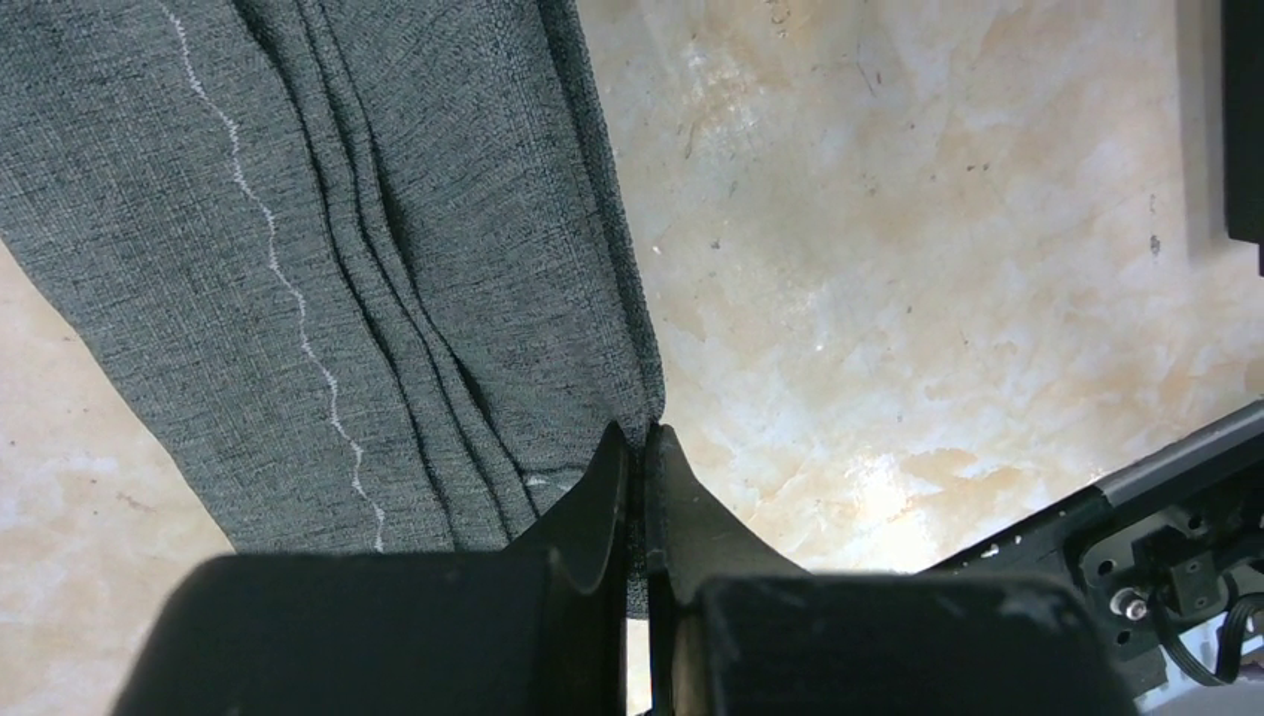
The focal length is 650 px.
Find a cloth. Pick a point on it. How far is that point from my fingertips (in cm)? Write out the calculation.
Where the fingertips would meet: pixel (642, 442), depth ≈ 14.9 cm
Cloth: pixel (313, 227), depth ≈ 17.7 cm
Ahead = object depth − fingertip depth = 17.7 − 14.9 = 2.8 cm
Right of the fingertips ≈ -9.1 cm
Down from the fingertips ≈ -5.5 cm
Straight-line distance = √(ahead² + right² + down²) = √(2.8² + (-9.1)² + (-5.5)²) = 11.0 cm
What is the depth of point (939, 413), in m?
0.232
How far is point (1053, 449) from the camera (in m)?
0.246
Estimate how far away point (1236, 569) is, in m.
0.258
